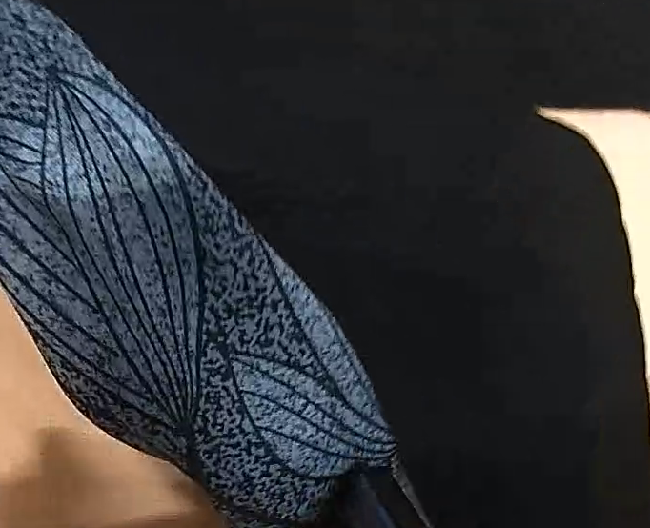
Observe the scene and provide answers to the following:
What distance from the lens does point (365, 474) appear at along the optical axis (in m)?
0.107

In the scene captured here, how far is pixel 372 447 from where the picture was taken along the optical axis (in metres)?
0.110

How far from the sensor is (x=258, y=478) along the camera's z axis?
102mm

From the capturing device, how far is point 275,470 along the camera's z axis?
0.102 metres

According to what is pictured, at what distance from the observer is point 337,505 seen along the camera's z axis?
10.9 cm

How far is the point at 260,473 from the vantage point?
10.2cm
